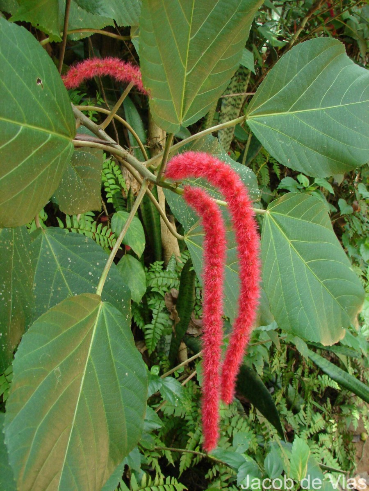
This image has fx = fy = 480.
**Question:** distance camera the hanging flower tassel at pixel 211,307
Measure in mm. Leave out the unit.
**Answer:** 528

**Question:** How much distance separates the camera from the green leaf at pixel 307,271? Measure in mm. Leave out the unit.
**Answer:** 612

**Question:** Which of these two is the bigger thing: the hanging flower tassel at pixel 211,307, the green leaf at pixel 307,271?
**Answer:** hanging flower tassel

